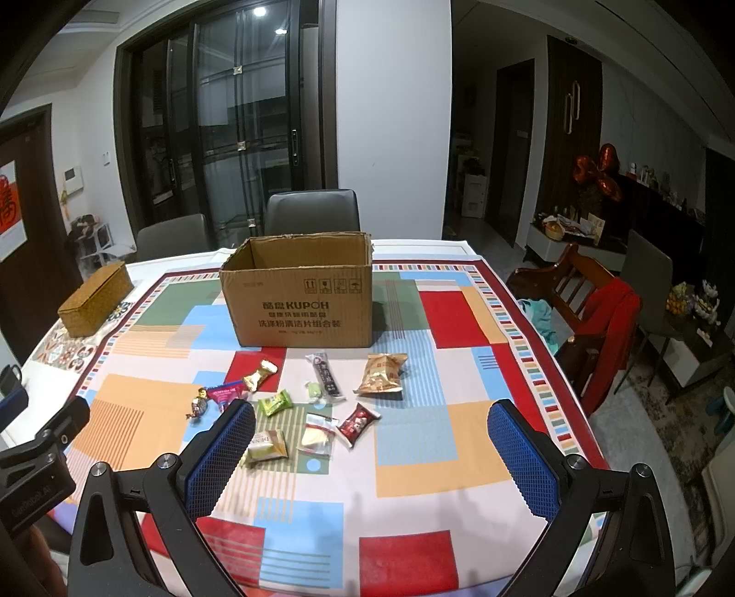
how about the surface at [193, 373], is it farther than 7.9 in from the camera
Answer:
yes
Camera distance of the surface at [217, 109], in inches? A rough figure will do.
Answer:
roughly 46 in
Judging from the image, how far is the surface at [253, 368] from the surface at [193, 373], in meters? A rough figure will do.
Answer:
roughly 0.12 m
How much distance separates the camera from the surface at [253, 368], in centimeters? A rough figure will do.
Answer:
roughly 43 cm
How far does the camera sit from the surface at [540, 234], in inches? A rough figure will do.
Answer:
roughly 81 in
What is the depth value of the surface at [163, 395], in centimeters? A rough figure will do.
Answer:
roughly 37 cm
